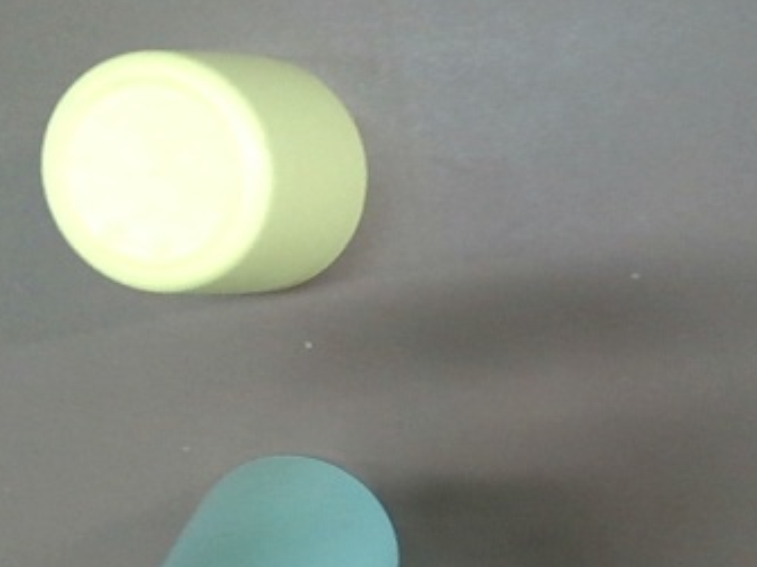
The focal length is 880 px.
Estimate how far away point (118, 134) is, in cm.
20.4
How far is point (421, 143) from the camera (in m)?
0.280
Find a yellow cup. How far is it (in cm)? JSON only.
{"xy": [199, 170], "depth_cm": 20.4}
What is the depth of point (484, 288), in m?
0.288
